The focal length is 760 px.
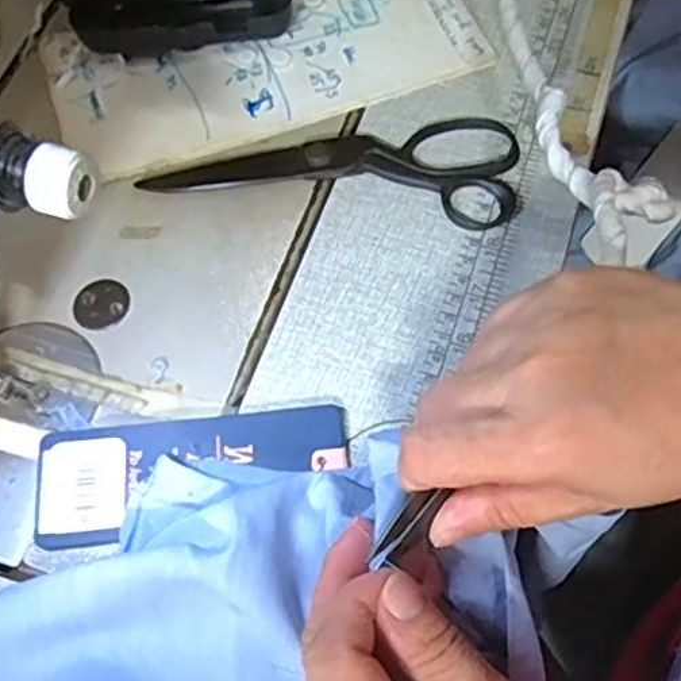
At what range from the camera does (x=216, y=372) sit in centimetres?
32.5

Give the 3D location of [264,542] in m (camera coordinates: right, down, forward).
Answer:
(-0.026, 0.069, 0.260)

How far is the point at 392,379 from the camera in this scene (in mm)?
318

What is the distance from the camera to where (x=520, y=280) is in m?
0.332

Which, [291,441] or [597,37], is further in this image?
[597,37]

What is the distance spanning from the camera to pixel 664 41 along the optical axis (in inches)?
19.84

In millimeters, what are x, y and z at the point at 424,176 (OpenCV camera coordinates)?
(40, -76, 356)

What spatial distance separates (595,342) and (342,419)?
0.396ft

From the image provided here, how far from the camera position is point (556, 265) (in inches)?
13.22

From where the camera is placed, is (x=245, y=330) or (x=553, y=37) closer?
(x=245, y=330)

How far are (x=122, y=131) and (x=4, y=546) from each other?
20.1 cm

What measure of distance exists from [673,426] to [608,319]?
36mm

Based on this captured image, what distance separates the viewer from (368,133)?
37.0 centimetres

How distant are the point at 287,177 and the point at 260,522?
169 mm

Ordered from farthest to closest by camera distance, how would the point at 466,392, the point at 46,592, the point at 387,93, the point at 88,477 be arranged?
the point at 387,93, the point at 88,477, the point at 46,592, the point at 466,392

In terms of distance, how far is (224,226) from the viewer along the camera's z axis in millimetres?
356

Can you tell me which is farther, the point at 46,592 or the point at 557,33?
the point at 557,33

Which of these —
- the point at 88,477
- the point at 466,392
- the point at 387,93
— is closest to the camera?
the point at 466,392

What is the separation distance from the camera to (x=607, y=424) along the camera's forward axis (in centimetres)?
20.8

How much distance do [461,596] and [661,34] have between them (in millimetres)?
418

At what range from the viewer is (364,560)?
9.64 inches

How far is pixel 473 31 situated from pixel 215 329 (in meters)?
0.205

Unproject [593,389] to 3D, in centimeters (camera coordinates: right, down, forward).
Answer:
(7.1, 1.4, 21.1)
